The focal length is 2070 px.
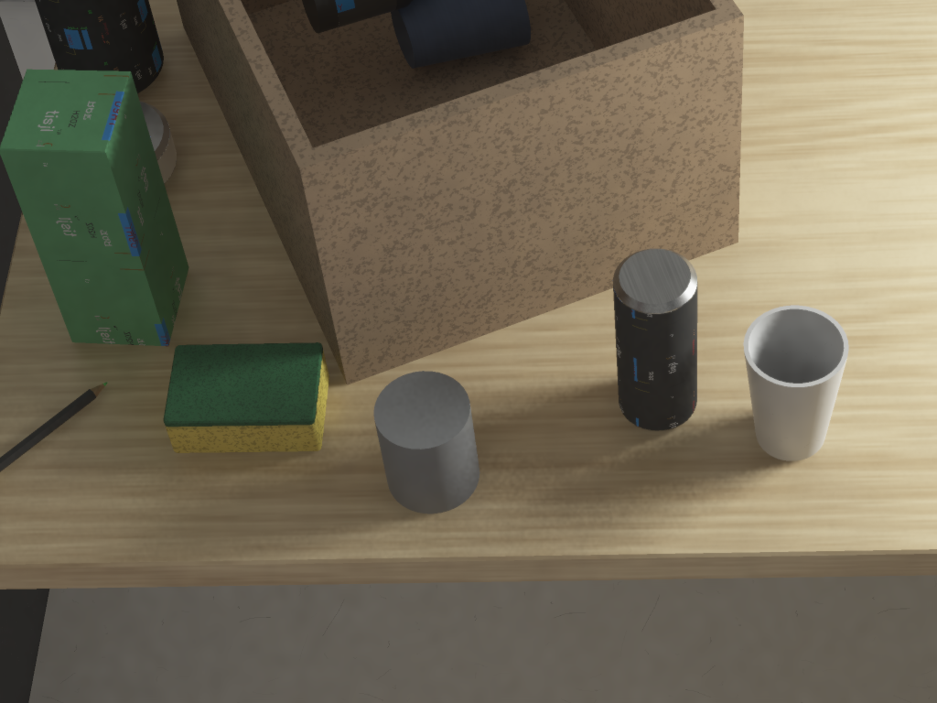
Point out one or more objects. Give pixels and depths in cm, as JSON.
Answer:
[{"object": "cylinder", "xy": [427, 441], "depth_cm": 131.3}, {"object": "can", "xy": [656, 338], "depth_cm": 130.9}]

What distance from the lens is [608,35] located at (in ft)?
5.16

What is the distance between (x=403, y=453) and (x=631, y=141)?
0.26 m

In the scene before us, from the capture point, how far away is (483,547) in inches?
53.07

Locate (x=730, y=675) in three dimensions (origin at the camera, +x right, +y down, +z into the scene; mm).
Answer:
(292, 360, 2306)

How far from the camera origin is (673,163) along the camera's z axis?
1.40 m

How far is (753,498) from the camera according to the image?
135.3 centimetres

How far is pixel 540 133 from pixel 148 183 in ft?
0.91

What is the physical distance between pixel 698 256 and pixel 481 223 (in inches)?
7.66

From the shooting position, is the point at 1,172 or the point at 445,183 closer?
the point at 445,183

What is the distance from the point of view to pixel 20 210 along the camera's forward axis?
2.38 metres

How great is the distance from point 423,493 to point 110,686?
1123 millimetres

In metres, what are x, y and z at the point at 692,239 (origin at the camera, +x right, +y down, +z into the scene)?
(0.158, -0.079, 1.465)

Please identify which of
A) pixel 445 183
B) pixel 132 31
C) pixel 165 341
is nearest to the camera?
pixel 445 183

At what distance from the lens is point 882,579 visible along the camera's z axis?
236.4 cm

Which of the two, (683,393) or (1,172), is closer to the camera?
(683,393)

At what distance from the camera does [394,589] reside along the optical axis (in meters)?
2.41

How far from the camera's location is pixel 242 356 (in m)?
1.42
